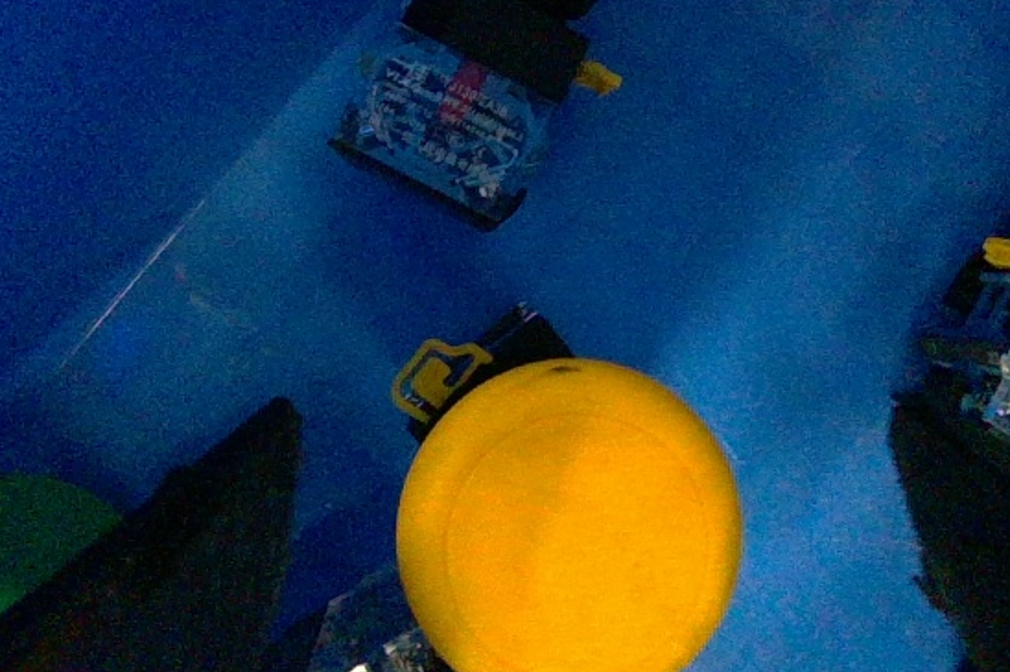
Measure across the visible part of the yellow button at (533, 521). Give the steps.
Actual size ≈ 3.8 cm
Edge pixels: (397, 521), (741, 521)
Apparent size = 741 - 397 = 344 px
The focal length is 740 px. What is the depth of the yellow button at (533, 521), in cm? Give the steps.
Depth = focal length · actual size / apparent size = 740 · 3.8 / 344 = 8.2 cm
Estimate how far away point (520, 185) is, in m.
0.133
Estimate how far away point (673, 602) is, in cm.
7.6
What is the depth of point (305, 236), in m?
0.151
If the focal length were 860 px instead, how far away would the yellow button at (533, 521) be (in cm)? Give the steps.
Depth = focal length · actual size / apparent size = 860 · 3.8 / 344 = 9.5 cm
